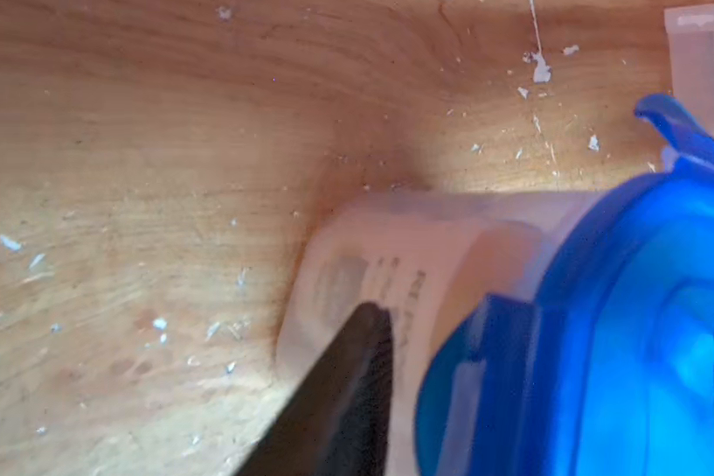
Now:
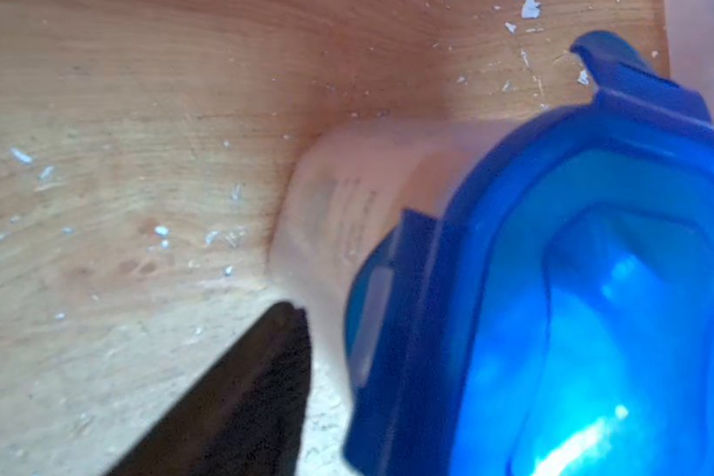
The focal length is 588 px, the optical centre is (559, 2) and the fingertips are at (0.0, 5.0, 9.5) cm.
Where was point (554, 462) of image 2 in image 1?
out of view
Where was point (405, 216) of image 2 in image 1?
[488, 301]
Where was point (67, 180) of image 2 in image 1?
[59, 269]
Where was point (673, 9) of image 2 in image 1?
[679, 71]
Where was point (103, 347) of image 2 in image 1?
[88, 465]
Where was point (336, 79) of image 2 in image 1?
[350, 149]
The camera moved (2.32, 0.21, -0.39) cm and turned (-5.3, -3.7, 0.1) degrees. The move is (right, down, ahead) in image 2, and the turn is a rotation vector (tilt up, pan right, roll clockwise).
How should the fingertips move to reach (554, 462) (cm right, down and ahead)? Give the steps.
Same point in image 1: out of view, so can't triangulate
Estimated depth: about 9.8 cm
Right of the camera: about -0.1 cm
Down from the camera: about 7.2 cm
From the fingertips = (right, down, depth) - fingertips = (-0.1, 7.2, 9.8) - (0.0, 5.0, 9.5) = (-0.1, 2.2, 0.3) cm
Between the fingers? no
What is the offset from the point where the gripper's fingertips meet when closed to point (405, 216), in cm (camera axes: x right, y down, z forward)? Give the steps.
Same point in image 1: (488, 301)
Lens distortion: small
Corrected for the turn = (488, 301) rotated by (5.3, 3.7, -0.1) degrees = (529, 234)
Parallax in x = 529 - 405 = 124 px
Pixels from centre = 529 - 559 = -30 px
Depth = (focal length * move right - pixels from centre * move ahead) / parallax = (588 * 2.32 - (-30) * (-0.39)) / 124 = (1364.16 - 11.7) / 124 = 1352.46 / 124 = 10.9 cm
Right of the camera: about -2.9 cm
Down from the camera: about 3.7 cm
From the fingertips = (right, down, depth) - fingertips = (-2.9, 3.7, 10.9) - (0.0, 5.0, 9.5) = (-2.9, -1.3, 1.4) cm
Between the fingers? no
